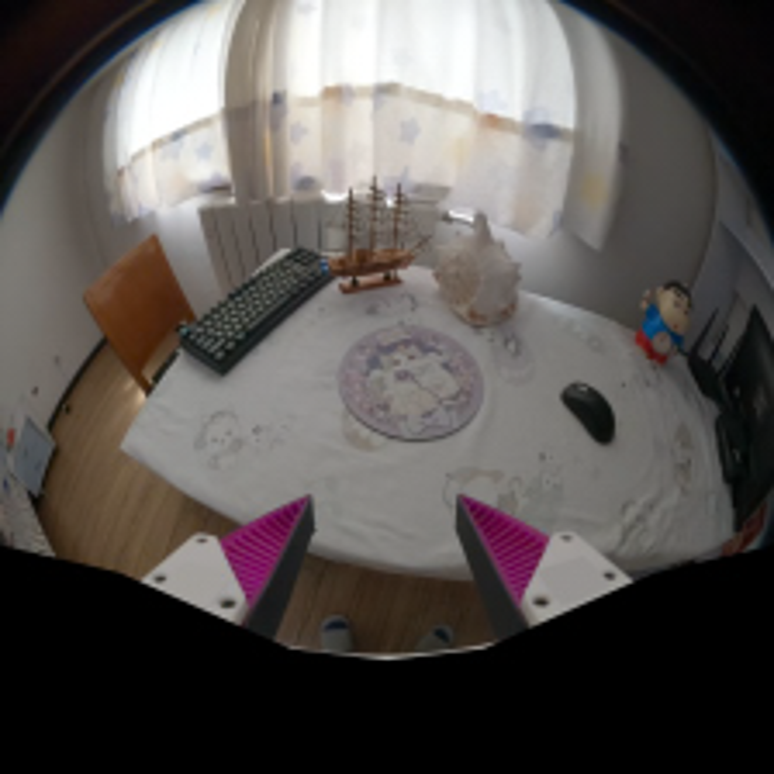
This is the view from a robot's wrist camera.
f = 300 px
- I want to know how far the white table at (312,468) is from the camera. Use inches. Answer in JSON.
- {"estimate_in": 14.2}
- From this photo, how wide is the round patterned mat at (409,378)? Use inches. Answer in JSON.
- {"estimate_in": 8.6}
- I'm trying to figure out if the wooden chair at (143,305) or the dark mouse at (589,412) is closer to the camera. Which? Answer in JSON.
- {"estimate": "dark mouse"}
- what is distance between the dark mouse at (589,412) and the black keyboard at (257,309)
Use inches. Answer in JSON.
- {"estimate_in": 23.4}
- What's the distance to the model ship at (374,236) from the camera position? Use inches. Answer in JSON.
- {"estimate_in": 20.3}
